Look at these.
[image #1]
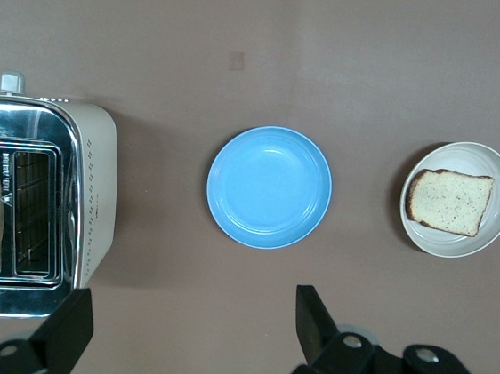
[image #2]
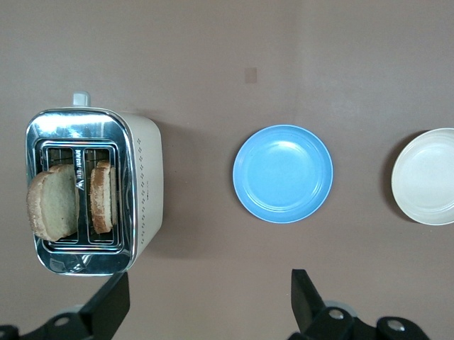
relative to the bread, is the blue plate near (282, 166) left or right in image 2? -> right
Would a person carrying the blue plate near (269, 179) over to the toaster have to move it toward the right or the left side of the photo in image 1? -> left
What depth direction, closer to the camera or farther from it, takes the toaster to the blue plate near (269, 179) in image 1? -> farther
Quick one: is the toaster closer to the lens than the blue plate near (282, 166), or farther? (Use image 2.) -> closer
